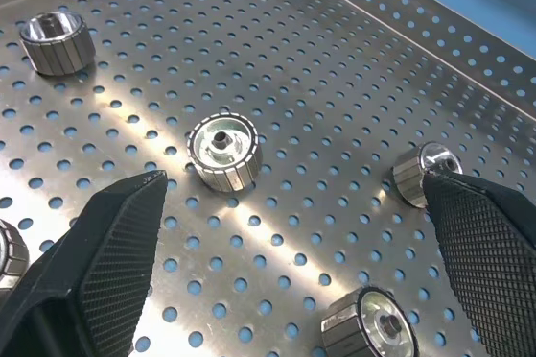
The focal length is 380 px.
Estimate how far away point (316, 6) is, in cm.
35.4
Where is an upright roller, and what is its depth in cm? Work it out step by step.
Location: (223, 152)
Edges: (221, 113), (225, 192)
Size in pixels = √((225 - 221)² + (192 - 113)²) = 79 px
Real size ≈ 4.4 cm
Depth = focal length · real size / size in pixels = 380 · 4.4 / 79 = 21.2 cm
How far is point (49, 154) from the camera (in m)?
0.203
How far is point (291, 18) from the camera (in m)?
0.334
